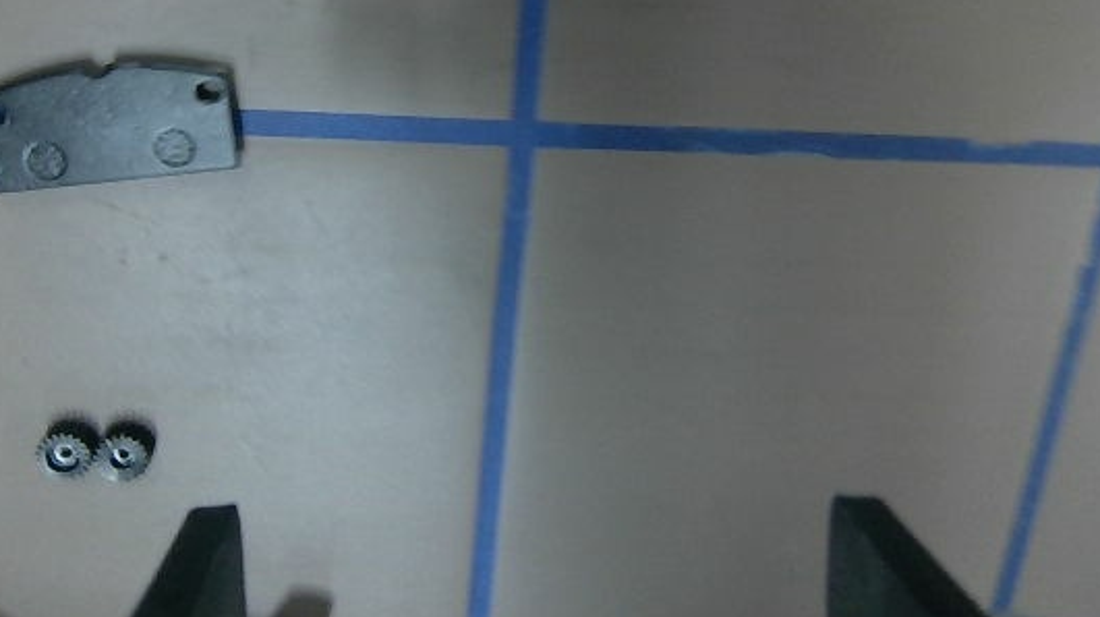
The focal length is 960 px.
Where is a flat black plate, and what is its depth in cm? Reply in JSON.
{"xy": [106, 125], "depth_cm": 37.7}
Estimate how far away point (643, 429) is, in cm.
43.3
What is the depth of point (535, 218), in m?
0.405
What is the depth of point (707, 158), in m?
0.402
